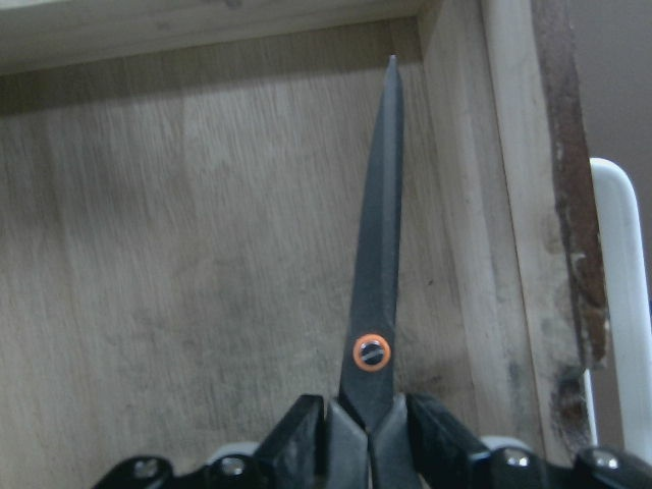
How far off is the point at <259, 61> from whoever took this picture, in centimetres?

19cm or so.

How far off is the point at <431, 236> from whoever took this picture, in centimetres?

20cm or so.

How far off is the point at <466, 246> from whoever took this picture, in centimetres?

19cm or so.

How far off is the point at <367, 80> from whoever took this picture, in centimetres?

19cm or so.

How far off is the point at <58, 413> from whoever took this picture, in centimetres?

19cm or so.

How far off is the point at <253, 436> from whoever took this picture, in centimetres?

20cm or so.

